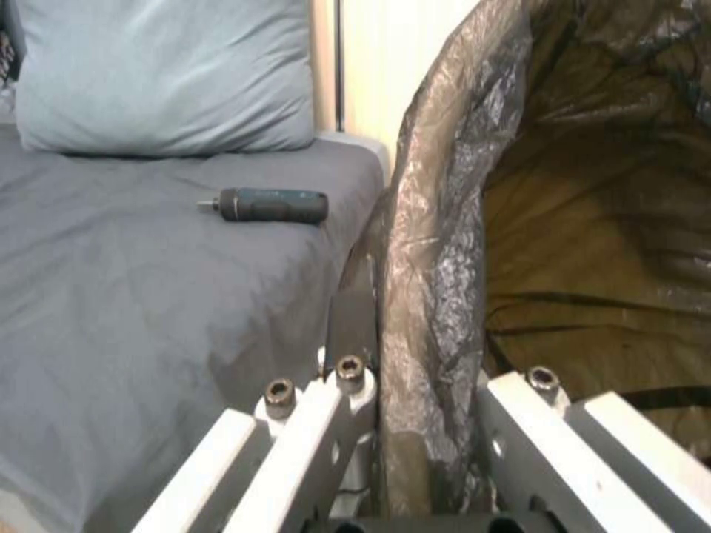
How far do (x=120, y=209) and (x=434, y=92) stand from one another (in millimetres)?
626

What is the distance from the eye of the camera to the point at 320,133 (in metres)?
0.926

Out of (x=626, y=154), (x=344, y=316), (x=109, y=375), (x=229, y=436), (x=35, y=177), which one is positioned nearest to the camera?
(x=229, y=436)

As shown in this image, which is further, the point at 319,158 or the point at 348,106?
the point at 348,106

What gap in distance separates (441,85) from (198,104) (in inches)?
29.94

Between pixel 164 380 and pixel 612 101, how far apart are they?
0.370 m

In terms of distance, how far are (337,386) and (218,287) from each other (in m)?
0.376

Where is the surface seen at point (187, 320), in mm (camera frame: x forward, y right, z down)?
(393, -179, 40)

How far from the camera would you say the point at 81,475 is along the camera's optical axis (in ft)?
0.927

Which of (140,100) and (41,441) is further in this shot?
(140,100)

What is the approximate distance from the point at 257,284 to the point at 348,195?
0.281 m

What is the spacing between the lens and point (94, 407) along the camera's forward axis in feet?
1.020

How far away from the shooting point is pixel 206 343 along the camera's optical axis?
37.8 cm

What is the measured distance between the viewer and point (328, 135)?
91.5 cm

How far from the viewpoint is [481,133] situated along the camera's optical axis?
113 millimetres

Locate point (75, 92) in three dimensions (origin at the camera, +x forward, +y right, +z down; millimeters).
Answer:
(749, -576, -280)

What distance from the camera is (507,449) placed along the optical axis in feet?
0.282

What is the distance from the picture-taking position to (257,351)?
43.5 cm

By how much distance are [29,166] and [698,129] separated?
98.3 cm

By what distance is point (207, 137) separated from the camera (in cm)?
76.1

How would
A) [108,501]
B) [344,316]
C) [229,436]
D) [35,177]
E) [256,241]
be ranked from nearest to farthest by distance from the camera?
[229,436]
[344,316]
[108,501]
[256,241]
[35,177]

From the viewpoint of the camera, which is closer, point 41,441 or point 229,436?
point 229,436

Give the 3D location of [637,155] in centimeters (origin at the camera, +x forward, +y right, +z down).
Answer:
(18.3, 14.6, -4.4)
